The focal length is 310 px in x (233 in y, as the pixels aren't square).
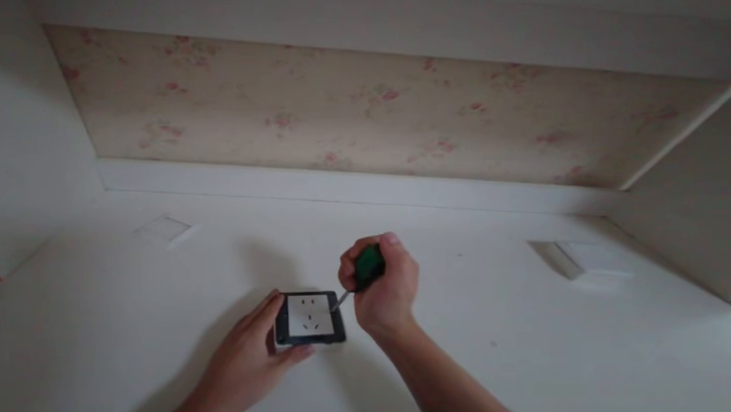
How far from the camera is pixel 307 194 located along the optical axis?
2.147 ft

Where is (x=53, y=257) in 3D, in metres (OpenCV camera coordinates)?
(-0.512, 0.115, 0.444)

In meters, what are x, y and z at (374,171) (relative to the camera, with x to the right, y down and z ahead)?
(0.015, -0.104, 0.697)

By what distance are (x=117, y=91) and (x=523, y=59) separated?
700 mm

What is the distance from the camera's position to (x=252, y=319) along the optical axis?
0.38 metres

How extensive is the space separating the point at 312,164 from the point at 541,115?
46.5cm

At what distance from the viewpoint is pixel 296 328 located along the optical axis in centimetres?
40.2

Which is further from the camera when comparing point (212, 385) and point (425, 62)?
point (425, 62)

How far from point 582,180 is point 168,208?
93.9cm

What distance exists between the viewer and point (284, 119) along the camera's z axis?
0.56 metres

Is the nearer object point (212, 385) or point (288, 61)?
point (212, 385)

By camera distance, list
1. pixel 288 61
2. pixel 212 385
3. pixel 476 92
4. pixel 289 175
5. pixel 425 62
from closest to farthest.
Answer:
pixel 212 385, pixel 288 61, pixel 425 62, pixel 476 92, pixel 289 175

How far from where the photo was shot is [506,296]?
66.0 centimetres

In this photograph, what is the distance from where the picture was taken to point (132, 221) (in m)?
0.53

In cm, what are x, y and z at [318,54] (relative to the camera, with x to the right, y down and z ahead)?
(-7.7, -32.6, 47.0)

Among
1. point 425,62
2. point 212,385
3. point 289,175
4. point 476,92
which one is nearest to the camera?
point 212,385

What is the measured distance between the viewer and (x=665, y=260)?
788mm

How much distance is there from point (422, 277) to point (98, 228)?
620mm

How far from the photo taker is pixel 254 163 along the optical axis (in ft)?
2.08

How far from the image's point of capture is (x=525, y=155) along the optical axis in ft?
2.43

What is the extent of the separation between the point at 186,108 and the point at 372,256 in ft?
1.62

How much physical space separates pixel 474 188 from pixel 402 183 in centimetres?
16.7
